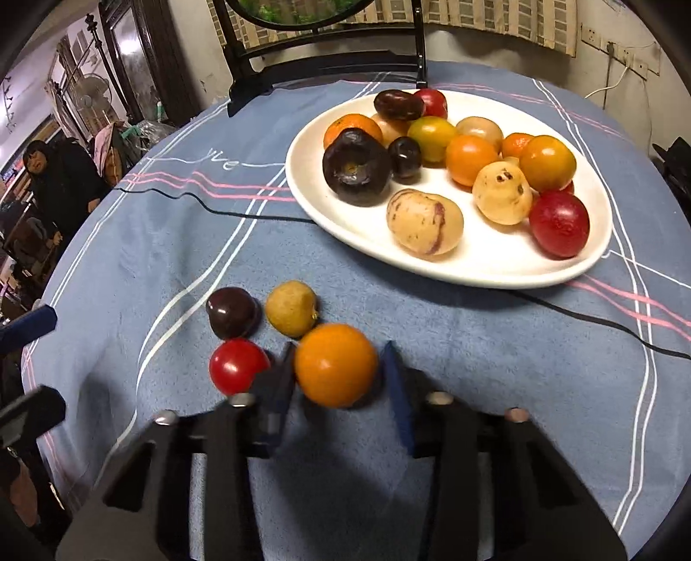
- Can you estimate how wide the orange fruit seen at (334, 357) actually is? In m, please. Digits only.
= 0.034
- Which would the camera see as farther away: the orange fruit seen at (334, 357) or the white oval plate seen at (490, 256)?
= white oval plate
- What's the camera depth reading for the cloth seen at (128, 351)? In m, please. Digits only.
= 0.146
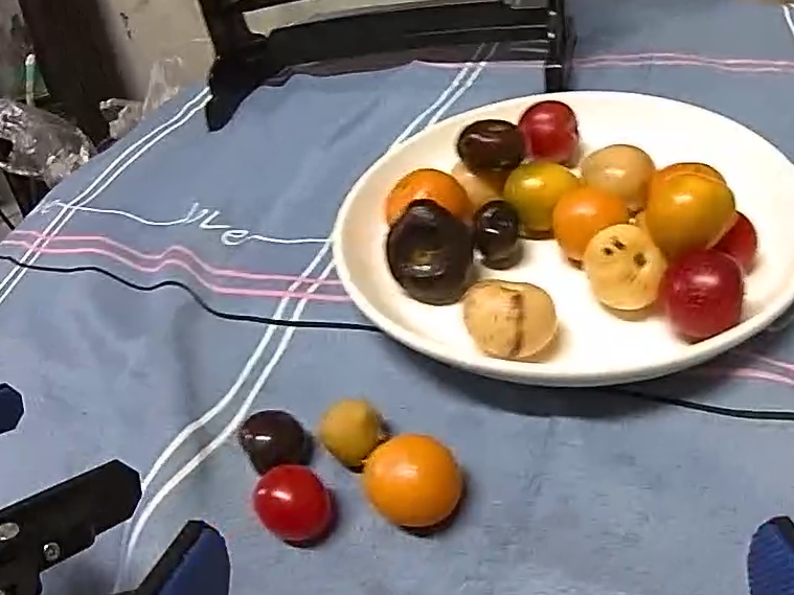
- Which would the camera see as farther away: the plate seen at (608, 339) or the orange fruit seen at (410, 476)?
= plate
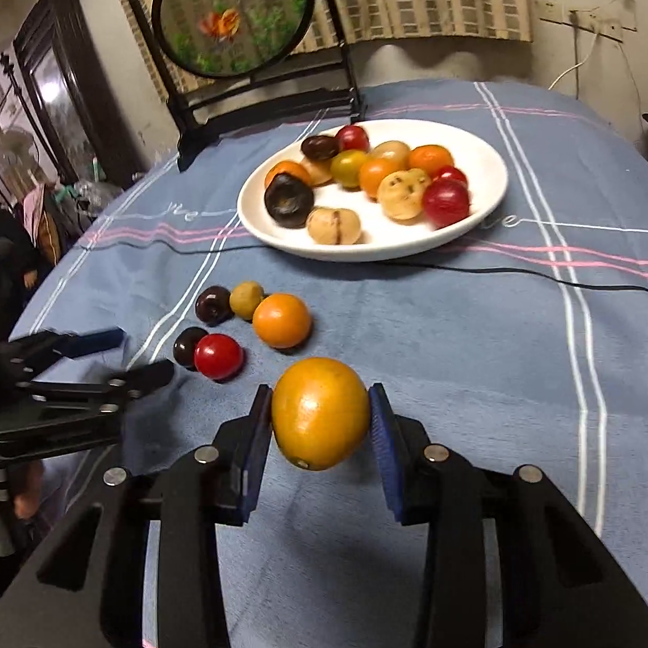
- Which would the camera see as farther away: the orange fruit seen at (320, 398) or the white oval plate seen at (476, 160)?
= white oval plate
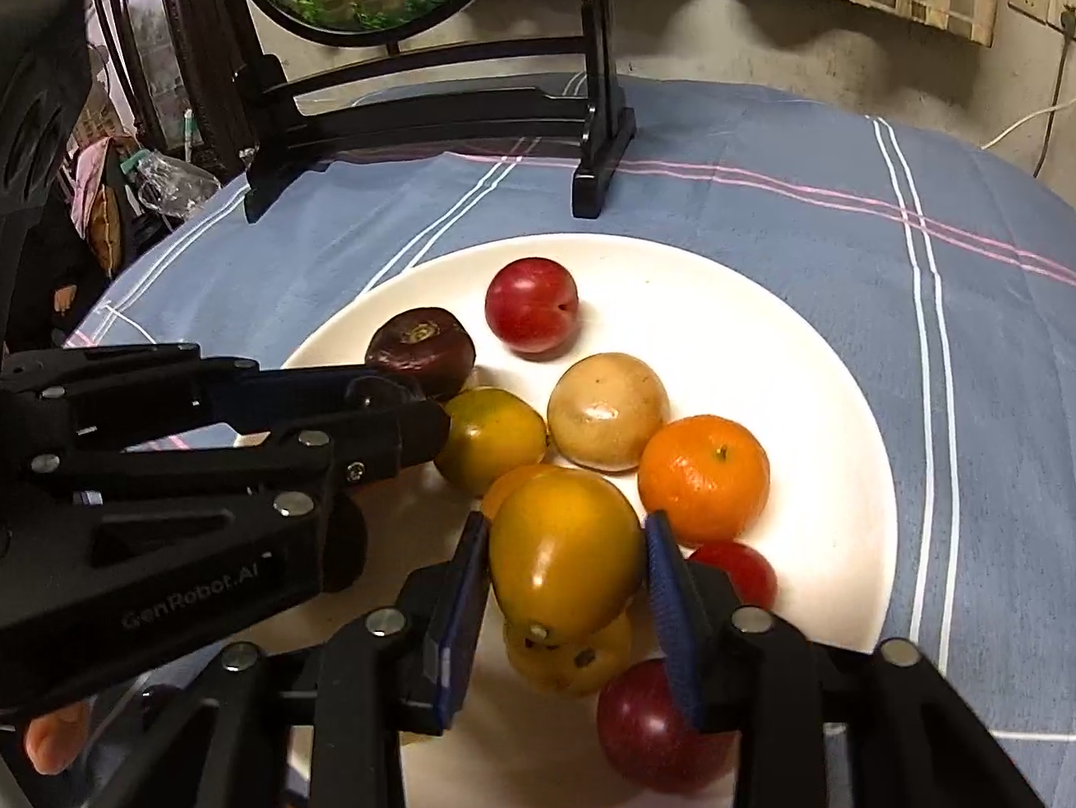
- Which would the camera see as farther away: the black stand seen at (290, 140) or the orange fruit seen at (701, 467)?
= black stand
